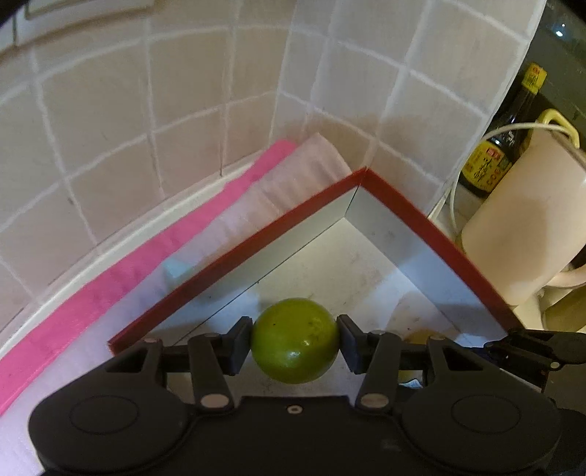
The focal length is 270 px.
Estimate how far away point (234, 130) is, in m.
0.250
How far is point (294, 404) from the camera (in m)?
0.061
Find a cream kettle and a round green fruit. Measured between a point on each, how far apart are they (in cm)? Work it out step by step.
Cream kettle: at (527, 230), depth: about 24.2 cm
Round green fruit: at (293, 344), depth: about 11.8 cm
Gap in the image plane: about 29.6 cm
Depth gap = 24.2 - 11.8 = 12.4 cm
Distance = sqrt(gap in the image plane^2 + depth gap^2) = sqrt(29.6^2 + 12.4^2) = 32.1 cm
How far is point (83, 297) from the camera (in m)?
0.169
